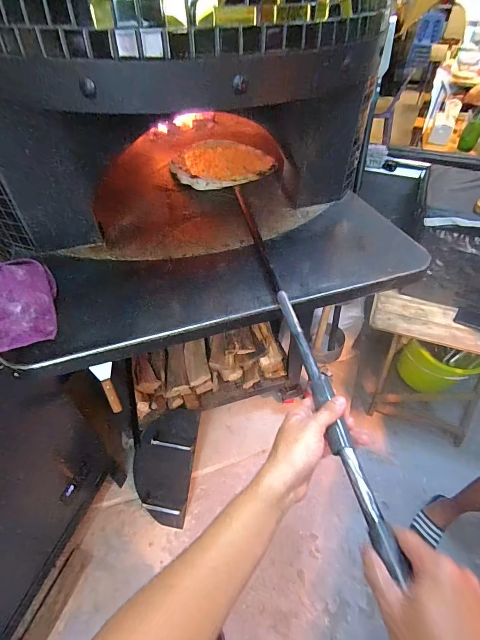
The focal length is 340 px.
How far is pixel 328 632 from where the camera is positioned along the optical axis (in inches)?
45.65

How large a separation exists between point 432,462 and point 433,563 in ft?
4.820

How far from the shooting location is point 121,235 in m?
0.753

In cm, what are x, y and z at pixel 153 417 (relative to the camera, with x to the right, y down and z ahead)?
(-34.0, 38.2, 133.9)

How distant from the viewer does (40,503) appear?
1056mm

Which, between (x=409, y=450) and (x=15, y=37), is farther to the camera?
(x=409, y=450)

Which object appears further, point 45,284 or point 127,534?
point 127,534

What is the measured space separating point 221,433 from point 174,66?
1420 mm

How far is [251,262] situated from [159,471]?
106.4cm

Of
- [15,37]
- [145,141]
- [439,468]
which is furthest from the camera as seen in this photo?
[439,468]

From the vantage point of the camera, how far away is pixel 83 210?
689mm

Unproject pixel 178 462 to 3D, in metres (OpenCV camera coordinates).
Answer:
(-0.251, 0.584, 1.397)

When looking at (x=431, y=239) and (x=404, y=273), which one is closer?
(x=404, y=273)

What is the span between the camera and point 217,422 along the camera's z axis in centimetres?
157.0

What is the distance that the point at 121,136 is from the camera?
2.029ft

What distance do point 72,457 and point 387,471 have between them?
1249 mm

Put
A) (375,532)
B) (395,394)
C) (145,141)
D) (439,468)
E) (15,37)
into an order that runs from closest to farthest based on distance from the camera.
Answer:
(375,532)
(15,37)
(145,141)
(439,468)
(395,394)

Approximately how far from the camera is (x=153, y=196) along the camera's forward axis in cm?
87.9

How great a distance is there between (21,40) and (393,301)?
1.306 meters

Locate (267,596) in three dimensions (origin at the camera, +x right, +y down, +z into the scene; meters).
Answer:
(0.097, 0.968, 1.196)

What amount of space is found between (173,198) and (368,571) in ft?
2.702

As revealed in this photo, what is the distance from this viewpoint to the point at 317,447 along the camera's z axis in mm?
384

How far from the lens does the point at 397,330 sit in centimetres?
123.4
